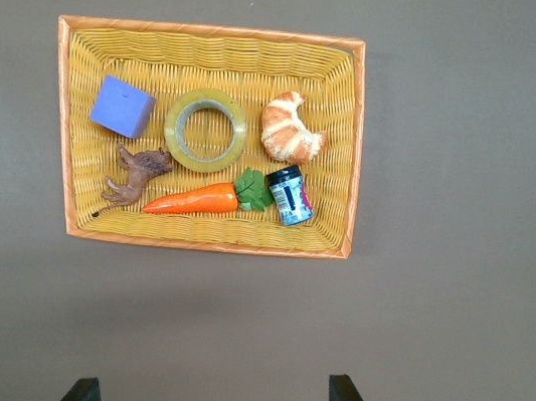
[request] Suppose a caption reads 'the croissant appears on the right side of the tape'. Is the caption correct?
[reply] Yes.
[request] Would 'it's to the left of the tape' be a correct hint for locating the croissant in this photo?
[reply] No.
